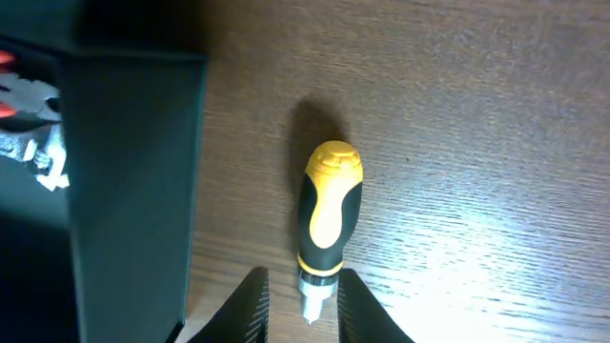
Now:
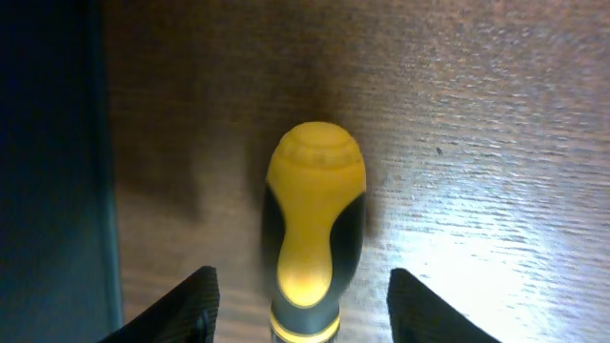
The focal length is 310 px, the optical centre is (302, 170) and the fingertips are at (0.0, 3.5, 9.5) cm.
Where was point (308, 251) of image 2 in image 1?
[328, 215]
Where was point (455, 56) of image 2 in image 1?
[417, 105]
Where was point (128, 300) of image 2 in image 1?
[196, 253]
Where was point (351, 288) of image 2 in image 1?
[350, 246]
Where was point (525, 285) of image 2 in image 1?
[461, 247]
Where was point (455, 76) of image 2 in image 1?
[417, 116]
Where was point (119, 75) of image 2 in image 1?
[211, 104]
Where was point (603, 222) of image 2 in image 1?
[506, 207]
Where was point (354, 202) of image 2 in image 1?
[355, 188]
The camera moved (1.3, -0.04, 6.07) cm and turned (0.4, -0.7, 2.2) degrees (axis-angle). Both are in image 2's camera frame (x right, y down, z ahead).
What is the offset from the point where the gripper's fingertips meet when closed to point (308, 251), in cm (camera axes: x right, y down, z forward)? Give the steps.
Same point in image 1: (328, 215)
Lens distortion: small
Without the rotation = (328, 215) rotated by (-0.4, 0.7, -2.2) degrees = (334, 216)
Disparity in y = 216 - 251 = -35 px
Pixels from centre = 216 - 170 = 46 px
Depth = (focal length · move down - pixels from centre · move ahead) / disparity = (310 · (-0.04) - 46 · 6.07) / (-35) = (-12.4 - 279.22) / (-35) = -291.62 / (-35) = 8.3 cm
Right of the camera = (x - centre x) · depth / focal length = (308 - 302) · 8.3 / 310 = 0.2 cm
Down from the camera = (y - centre y) · depth / focal length = (251 - 170) · 8.3 / 310 = 2.2 cm
From the fingertips = (right, down, depth) - fingertips = (0.2, 2.2, 8.3) - (0.0, 3.5, 9.5) = (0.2, -1.3, -1.2) cm
Would the fingertips close on that exact spot? maybe
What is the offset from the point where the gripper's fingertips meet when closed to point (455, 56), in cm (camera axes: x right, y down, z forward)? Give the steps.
Same point in image 1: (417, 105)
Lens distortion: small
Without the rotation = (417, 105) rotated by (-0.4, 0.7, -2.2) degrees = (419, 103)
Disparity in y = 103 - 56 = 47 px
Pixels from centre = 103 - 170 = -67 px
Depth = (focal length · move down - pixels from centre · move ahead) / disparity = (310 · (-0.04) - (-67) · 6.07) / 47 = (-12.4 - (-406.69)) / 47 = 394.29 / 47 = 8.4 cm
Right of the camera = (x - centre x) · depth / focal length = (455 - 302) · 8.4 / 310 = 4.1 cm
Down from the camera = (y - centre y) · depth / focal length = (56 - 170) · 8.4 / 310 = -3.1 cm
From the fingertips = (right, down, depth) - fingertips = (4.1, -3.1, 8.4) - (0.0, 3.5, 9.5) = (4.1, -6.6, -1.1) cm
Would the fingertips close on that exact spot? no
